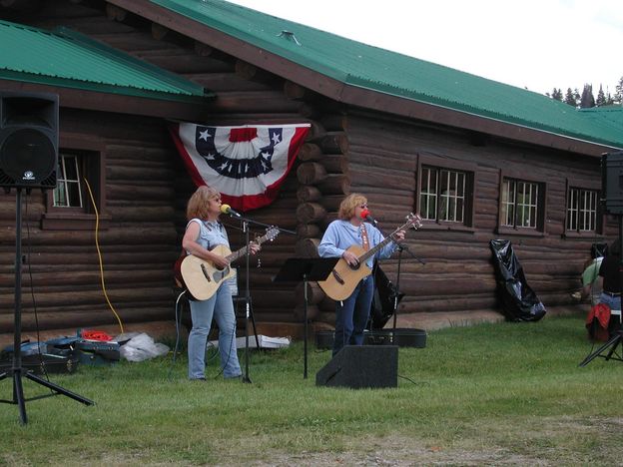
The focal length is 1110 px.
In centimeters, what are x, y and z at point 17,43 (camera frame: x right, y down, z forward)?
(-363, -235, 1370)

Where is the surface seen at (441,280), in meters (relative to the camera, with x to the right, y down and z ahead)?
(1.94, 0.71, 16.50)

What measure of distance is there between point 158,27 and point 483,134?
5.25 metres

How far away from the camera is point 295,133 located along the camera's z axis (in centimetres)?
1355

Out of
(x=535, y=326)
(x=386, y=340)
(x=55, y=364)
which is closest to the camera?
(x=55, y=364)

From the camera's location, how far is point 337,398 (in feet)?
29.8

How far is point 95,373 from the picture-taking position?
11345mm

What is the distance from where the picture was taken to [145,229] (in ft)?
47.0

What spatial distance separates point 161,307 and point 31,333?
6.53 ft

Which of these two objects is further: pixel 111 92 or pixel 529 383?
pixel 111 92

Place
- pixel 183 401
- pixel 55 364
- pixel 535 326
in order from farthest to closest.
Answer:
pixel 535 326, pixel 55 364, pixel 183 401

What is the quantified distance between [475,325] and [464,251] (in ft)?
4.00

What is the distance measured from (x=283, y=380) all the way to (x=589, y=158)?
11990 millimetres

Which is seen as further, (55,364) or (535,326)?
(535,326)

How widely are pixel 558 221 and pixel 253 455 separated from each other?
1393 cm

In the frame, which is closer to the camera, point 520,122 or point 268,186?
point 268,186

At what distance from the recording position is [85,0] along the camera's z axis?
15.3 m

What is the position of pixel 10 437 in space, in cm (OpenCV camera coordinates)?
(-206, 140, 759)

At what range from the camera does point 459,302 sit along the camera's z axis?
1700 centimetres

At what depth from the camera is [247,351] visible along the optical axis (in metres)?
10.4

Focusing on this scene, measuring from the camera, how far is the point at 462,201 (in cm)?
1728

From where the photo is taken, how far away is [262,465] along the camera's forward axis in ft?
22.4

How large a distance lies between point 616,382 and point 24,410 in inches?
214
